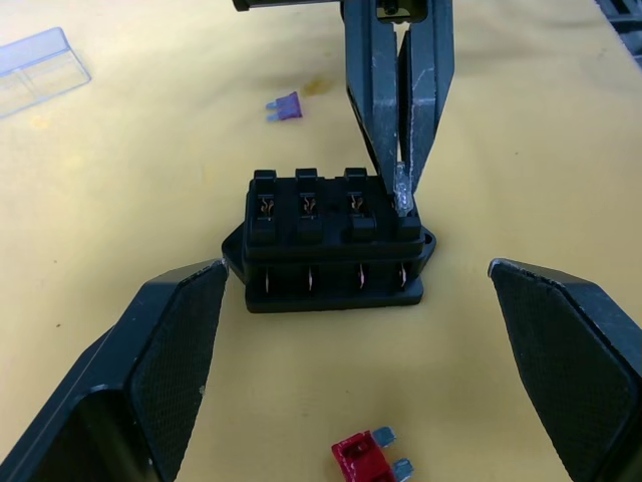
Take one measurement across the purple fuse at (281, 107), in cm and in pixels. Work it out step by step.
Real span ≈ 1.7 cm
Edge pixels: (267, 110), (299, 104)
Span in the image = sqrt((299 - 267)^2 + (110 - 104)^2) = 33 px
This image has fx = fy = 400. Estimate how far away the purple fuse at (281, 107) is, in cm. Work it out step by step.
Depth = focal length * real span / span in the image = 400 * 1.7 / 33 = 20.6 cm
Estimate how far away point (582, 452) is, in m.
0.068
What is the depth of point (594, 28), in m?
0.216
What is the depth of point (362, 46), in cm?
11.8
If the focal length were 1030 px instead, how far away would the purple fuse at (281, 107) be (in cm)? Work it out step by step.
Depth = focal length * real span / span in the image = 1030 * 1.7 / 33 = 53.1 cm
